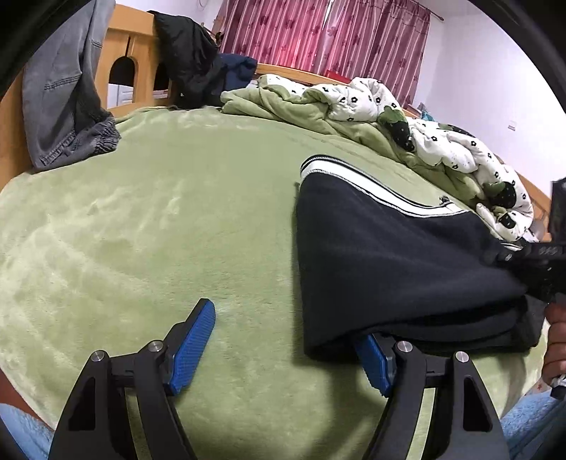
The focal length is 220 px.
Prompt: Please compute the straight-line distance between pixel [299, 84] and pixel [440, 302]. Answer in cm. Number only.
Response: 105.1

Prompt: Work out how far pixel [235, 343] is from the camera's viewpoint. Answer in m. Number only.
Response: 0.102

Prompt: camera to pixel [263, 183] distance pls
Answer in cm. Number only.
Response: 25.5

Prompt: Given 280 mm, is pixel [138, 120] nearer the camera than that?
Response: no

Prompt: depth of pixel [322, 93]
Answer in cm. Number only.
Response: 63.8

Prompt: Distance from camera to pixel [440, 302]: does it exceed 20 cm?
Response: no

